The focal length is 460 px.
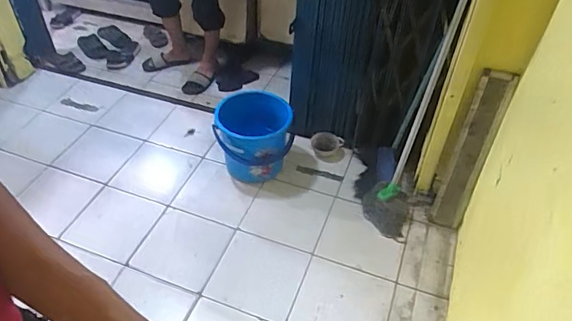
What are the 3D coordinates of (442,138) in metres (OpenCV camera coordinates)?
(0.569, -0.080, 1.725)

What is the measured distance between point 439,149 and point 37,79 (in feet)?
6.02

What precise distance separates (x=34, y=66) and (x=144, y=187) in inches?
37.76

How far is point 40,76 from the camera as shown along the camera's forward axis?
2170mm

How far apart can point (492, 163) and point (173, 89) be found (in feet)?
4.62

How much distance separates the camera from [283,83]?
7.476 ft

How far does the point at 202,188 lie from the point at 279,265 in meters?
0.44

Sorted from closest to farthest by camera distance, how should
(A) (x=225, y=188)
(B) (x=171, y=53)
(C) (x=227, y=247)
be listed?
(C) (x=227, y=247) → (A) (x=225, y=188) → (B) (x=171, y=53)

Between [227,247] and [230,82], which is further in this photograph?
[230,82]

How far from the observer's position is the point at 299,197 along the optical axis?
1.78 meters

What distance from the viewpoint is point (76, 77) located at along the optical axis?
7.168 feet

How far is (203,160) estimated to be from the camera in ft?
6.21

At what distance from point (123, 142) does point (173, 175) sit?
306mm

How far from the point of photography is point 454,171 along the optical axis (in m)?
1.72

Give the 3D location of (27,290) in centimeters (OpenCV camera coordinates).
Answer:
(-22.9, 11.5, 39.3)

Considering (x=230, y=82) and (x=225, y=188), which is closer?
(x=225, y=188)

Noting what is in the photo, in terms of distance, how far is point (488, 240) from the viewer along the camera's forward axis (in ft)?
5.22

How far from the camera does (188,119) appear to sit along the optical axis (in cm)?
204.2

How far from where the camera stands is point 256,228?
5.522ft

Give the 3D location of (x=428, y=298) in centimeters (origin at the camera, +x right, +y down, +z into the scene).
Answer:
(46.1, 44.9, 153.1)

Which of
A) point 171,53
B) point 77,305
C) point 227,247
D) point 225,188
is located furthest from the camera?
point 171,53

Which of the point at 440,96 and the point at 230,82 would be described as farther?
the point at 230,82

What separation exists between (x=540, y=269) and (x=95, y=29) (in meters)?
2.38
